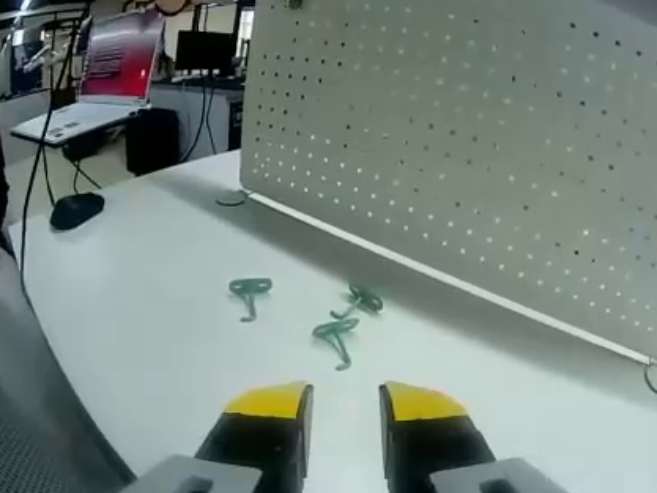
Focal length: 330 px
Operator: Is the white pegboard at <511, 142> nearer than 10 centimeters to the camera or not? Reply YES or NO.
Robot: NO.
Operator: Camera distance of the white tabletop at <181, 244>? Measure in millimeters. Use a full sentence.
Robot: The distance from the camera to the white tabletop at <181, 244> is 400 millimeters.
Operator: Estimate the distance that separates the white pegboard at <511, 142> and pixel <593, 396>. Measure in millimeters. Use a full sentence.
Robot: The distance separating the white pegboard at <511, 142> and pixel <593, 396> is roughly 289 millimeters.
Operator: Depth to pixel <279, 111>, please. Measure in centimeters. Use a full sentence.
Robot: The depth of pixel <279, 111> is 44.3 centimeters.
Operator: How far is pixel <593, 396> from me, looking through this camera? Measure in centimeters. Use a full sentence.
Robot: Pixel <593, 396> lies at roughly 24.1 centimeters from the camera.
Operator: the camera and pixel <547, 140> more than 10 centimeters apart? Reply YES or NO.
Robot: YES.
